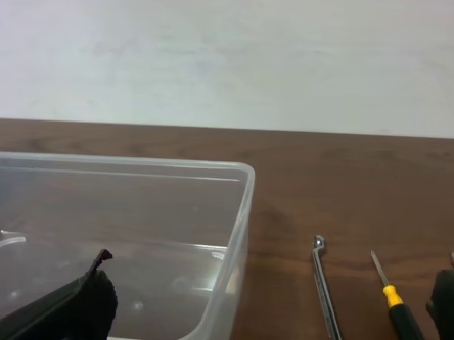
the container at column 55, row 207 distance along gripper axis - 239 millimetres
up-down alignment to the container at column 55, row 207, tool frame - down by 109 millimetres
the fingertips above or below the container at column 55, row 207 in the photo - below
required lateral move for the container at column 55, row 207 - left
